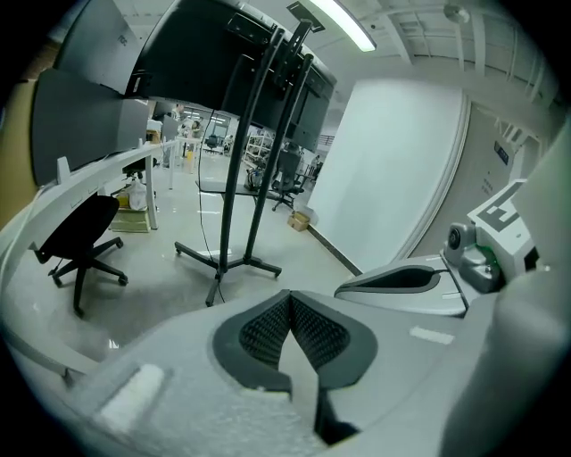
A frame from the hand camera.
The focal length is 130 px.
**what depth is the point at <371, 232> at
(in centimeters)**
About 131.0 cm.

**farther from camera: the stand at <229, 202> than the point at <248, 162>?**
No.

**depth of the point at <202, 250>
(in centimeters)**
About 103.2 cm.

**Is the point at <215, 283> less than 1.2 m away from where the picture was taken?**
Yes.

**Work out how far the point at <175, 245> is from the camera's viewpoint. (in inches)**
About 32.7 in.

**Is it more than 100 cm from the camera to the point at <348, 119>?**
Yes.

